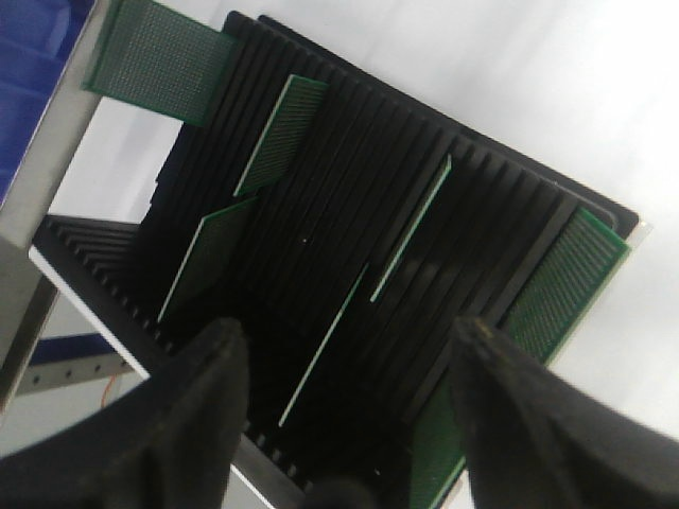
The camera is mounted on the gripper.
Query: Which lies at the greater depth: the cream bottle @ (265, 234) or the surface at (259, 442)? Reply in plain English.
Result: There isn't a cream bottle in this view.
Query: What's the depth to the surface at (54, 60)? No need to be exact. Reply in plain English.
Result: The camera sees the surface at (54, 60) at a depth of 393mm.
